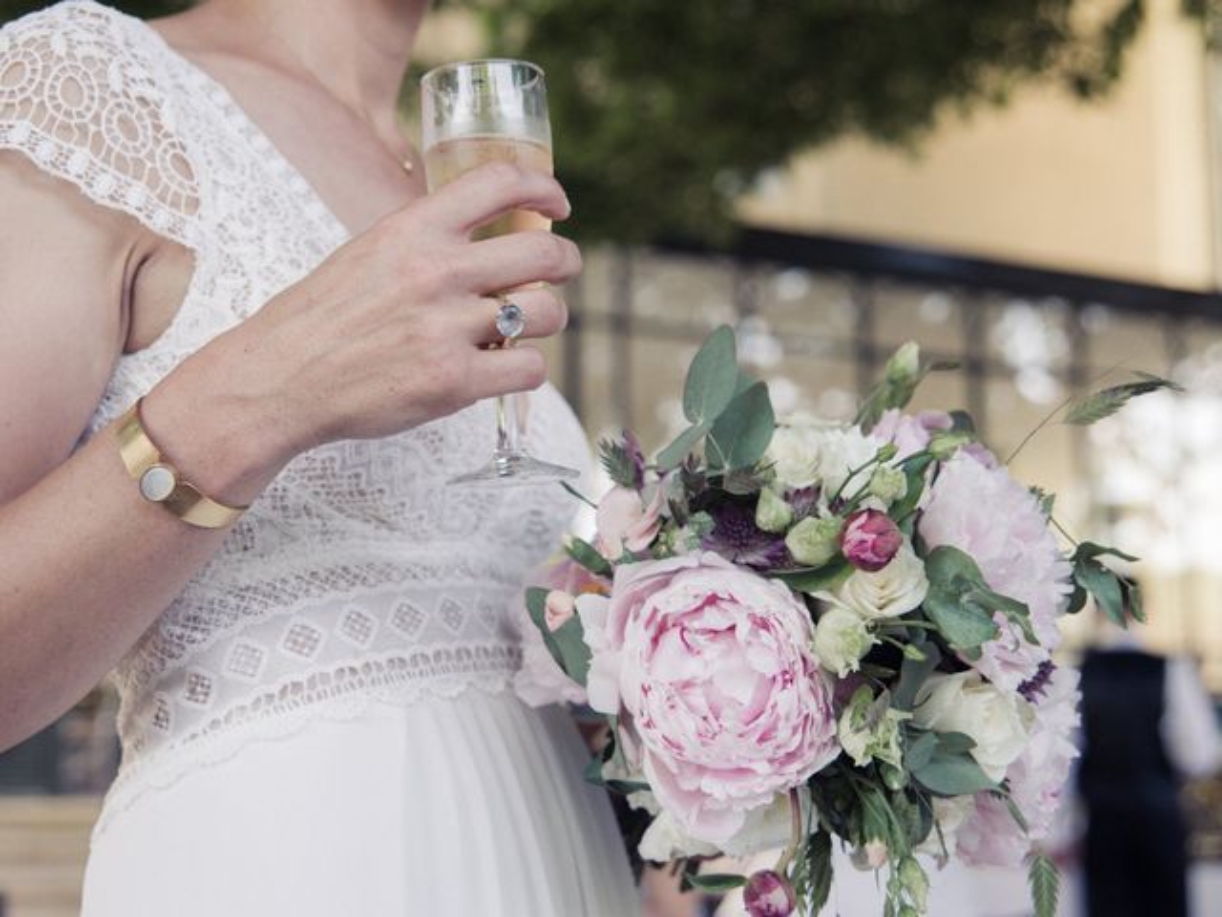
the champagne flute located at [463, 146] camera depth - 104.4 centimetres.
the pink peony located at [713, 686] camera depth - 99.1 centimetres.
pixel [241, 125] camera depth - 113.0 centimetres.
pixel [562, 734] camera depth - 119.1 centimetres.
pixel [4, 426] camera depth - 98.6 centimetres.
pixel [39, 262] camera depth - 100.9 centimetres.
